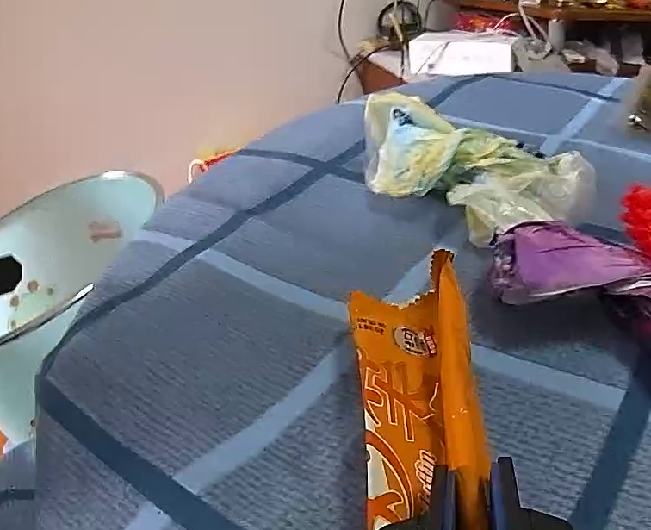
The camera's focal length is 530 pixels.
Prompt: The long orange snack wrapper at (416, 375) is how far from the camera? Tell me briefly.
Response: Somewhere near 145 millimeters.

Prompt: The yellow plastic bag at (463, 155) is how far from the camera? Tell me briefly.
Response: Somewhere near 250 millimeters.

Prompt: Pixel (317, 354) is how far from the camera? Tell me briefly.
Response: Somewhere near 198 millimeters.

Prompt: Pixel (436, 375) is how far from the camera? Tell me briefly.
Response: Somewhere near 144 millimeters.

